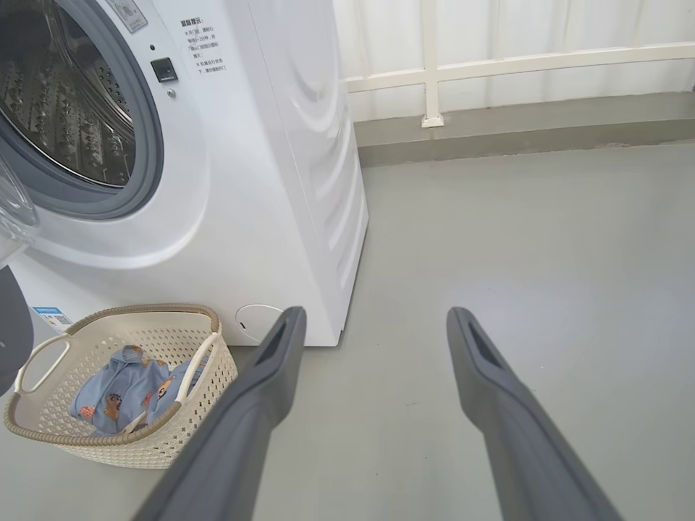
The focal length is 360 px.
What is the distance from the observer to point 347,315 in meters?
0.682

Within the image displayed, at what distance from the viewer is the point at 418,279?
2.361 feet

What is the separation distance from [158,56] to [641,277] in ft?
2.582

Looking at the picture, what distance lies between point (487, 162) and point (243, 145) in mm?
875

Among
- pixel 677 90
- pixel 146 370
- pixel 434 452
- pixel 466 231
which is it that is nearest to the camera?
pixel 434 452

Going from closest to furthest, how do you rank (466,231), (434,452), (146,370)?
(434,452) < (146,370) < (466,231)

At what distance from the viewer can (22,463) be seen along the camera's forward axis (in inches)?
22.36

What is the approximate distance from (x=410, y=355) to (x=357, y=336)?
10.1 centimetres

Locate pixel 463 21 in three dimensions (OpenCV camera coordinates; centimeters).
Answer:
(34.1, -69.9, 102.1)

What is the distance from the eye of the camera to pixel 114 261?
0.558 m

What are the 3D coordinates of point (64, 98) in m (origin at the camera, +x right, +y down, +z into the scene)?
(-0.456, -0.262, 0.588)

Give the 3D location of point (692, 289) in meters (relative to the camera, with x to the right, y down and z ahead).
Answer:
(0.581, 0.050, 0.565)

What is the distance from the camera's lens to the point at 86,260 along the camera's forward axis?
1.845 ft

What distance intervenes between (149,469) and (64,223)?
1.215 ft

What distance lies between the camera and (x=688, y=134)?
0.926m

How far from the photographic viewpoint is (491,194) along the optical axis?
916mm

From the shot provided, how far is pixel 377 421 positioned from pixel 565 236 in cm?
54.8

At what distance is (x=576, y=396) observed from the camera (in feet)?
1.558

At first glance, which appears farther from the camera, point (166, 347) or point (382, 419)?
point (166, 347)

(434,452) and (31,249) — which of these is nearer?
(434,452)

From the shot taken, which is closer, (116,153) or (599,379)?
(599,379)

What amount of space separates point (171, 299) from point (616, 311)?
72.0 centimetres

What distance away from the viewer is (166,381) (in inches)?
20.05
